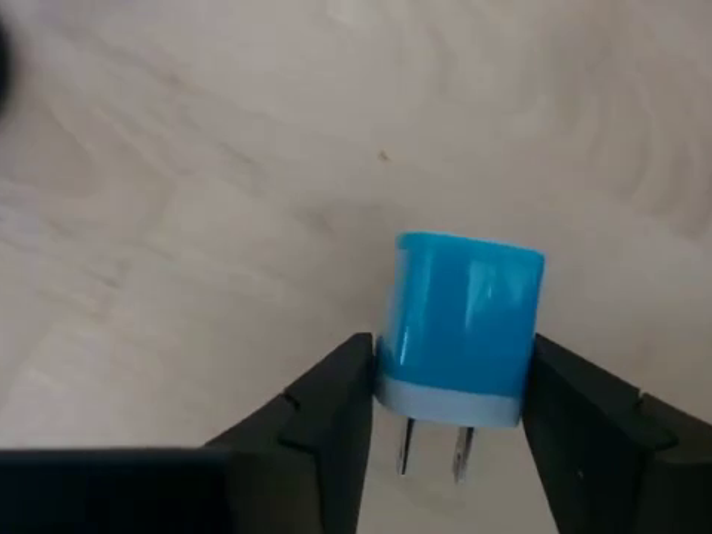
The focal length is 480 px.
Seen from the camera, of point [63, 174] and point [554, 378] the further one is point [63, 174].
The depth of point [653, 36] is thirteen centimetres.
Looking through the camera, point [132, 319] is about thirteen centimetres away.
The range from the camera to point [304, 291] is thirteen centimetres.
